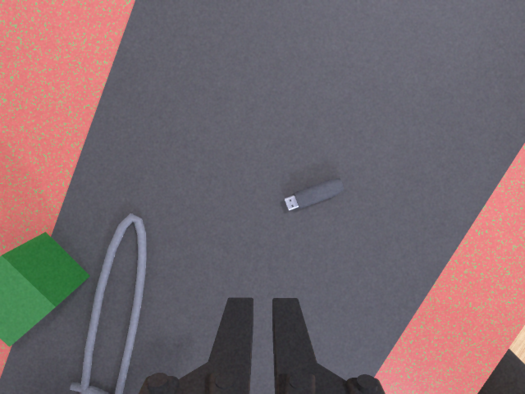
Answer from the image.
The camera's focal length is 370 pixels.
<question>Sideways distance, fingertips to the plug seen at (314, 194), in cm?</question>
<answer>right by 3.1</answer>
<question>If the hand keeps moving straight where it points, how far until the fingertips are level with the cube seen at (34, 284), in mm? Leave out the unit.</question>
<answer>79</answer>
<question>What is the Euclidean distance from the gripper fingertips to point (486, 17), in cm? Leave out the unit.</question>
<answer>20.3</answer>
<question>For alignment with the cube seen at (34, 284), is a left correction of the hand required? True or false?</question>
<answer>True.</answer>
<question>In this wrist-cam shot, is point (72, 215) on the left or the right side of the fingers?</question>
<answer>left</answer>
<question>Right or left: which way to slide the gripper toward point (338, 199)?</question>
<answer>right</answer>
